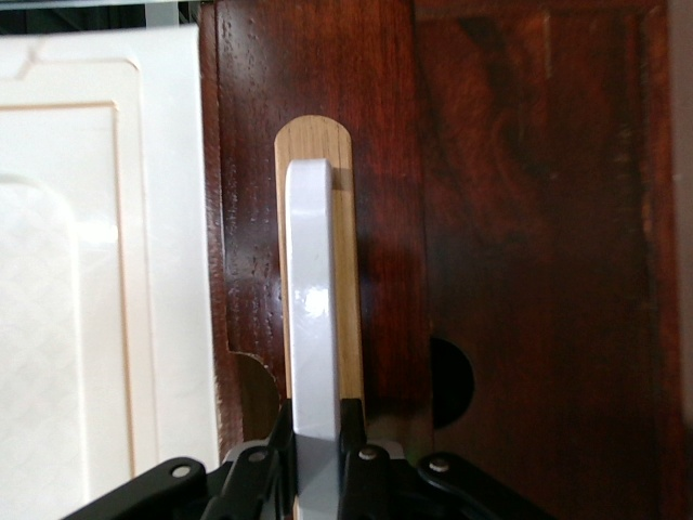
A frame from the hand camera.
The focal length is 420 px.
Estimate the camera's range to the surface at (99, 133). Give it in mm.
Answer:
The depth is 185 mm.
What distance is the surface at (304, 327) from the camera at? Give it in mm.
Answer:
137 mm, roughly.
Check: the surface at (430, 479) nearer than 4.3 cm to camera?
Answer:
no
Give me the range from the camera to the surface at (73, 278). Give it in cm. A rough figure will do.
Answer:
Around 19 cm.
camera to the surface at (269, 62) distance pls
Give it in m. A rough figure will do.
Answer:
Estimated at 0.17 m.
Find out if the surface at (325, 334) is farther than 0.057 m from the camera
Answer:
yes
